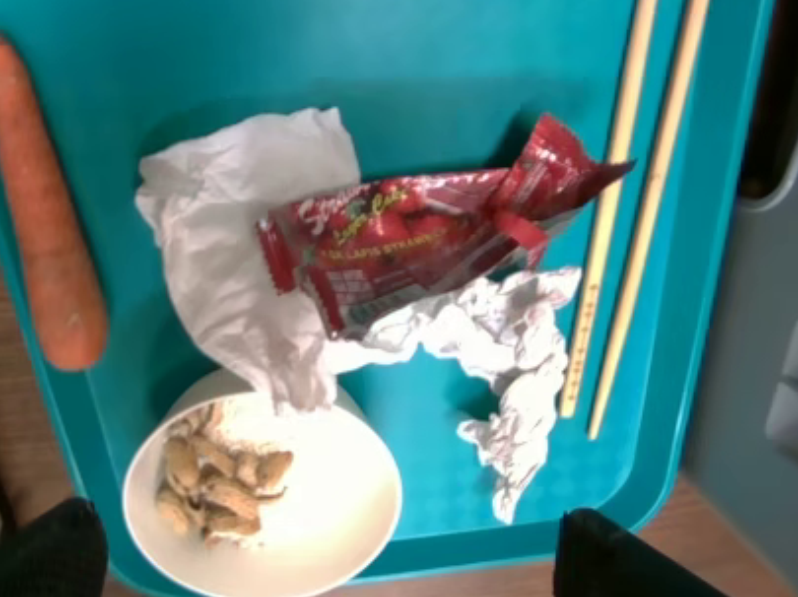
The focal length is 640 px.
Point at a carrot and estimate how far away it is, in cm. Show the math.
Location: (62, 282)
Opposite edges: (10, 44), (81, 370)
Size in the image = sqrt((81 - 10)**2 + (370 - 44)**2) = 334 px
Physical size ~ 12.5 cm
Depth = focal length * physical size / size in the image = 640 * 12.5 / 334 = 24.0 cm
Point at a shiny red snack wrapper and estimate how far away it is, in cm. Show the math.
Location: (377, 245)
Opposite edges: (276, 286), (631, 165)
Size in the image = sqrt((631 - 276)**2 + (286 - 165)**2) = 375 px
Physical size ~ 13.7 cm
Depth = focal length * physical size / size in the image = 640 * 13.7 / 375 = 23.4 cm
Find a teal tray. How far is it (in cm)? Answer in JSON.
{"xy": [452, 42], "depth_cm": 24.1}
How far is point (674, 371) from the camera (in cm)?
30.7
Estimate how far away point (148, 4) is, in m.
0.228
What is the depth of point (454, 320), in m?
0.275
